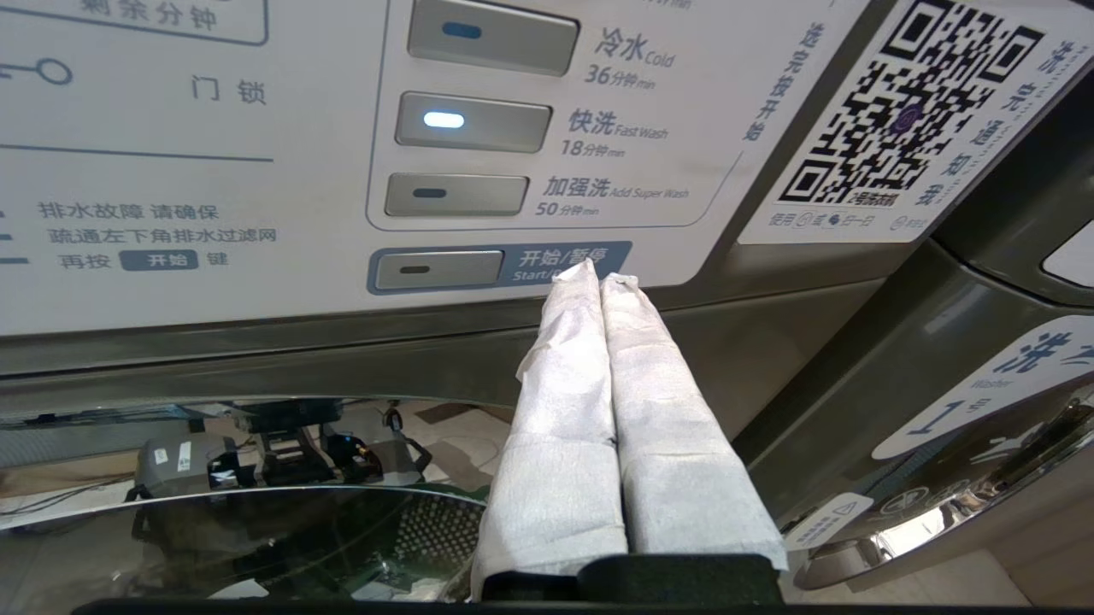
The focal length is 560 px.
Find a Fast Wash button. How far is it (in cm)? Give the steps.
Pixel: (472, 123)
Edge pixels: (398, 117), (545, 133)
Apparent span = sqrt((545 - 398)^2 + (133 - 117)^2) = 148 px
Physical span ≈ 2.8 cm
Distance = focal length * physical span / apparent span = 560 * 2.8 / 148 = 10.6 cm
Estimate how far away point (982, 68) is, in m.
0.15
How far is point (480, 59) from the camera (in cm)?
9.1
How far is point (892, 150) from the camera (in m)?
0.17
